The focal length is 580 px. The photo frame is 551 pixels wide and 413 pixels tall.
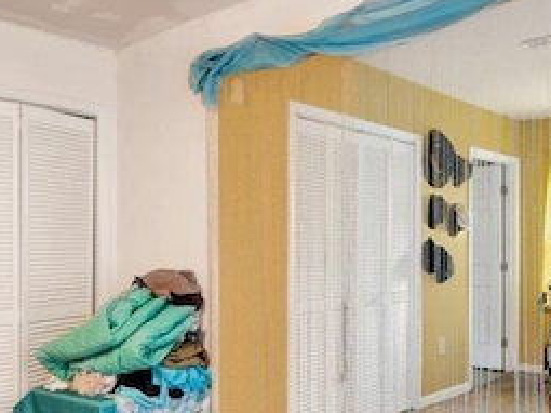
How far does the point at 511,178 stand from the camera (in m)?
2.30

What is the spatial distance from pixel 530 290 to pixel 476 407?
29.6 inches

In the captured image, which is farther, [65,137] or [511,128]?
[65,137]

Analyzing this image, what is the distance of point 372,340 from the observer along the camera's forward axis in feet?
10.6

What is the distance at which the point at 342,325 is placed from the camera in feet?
10.9

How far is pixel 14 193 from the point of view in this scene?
361cm

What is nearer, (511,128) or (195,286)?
(511,128)

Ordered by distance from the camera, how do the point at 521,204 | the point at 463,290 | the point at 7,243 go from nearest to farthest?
the point at 521,204 → the point at 463,290 → the point at 7,243

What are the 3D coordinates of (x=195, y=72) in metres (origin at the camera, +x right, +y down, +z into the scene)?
(-0.37, -0.69, 3.33)

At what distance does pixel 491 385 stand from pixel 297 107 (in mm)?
1887

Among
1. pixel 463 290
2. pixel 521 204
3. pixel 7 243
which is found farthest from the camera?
pixel 7 243

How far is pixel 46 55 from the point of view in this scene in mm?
3790

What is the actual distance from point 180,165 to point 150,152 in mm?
313

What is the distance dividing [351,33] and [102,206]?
208 cm

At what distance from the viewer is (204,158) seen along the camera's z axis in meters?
3.30

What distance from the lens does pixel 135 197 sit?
150 inches

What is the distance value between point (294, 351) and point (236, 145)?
119 cm

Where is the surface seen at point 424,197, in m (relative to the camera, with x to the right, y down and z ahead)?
(0.89, -0.05, 3.33)

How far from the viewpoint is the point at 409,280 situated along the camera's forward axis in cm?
300

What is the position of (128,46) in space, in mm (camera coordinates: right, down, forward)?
(-805, -941, 3931)

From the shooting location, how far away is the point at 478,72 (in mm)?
2397

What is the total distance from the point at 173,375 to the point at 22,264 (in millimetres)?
1154
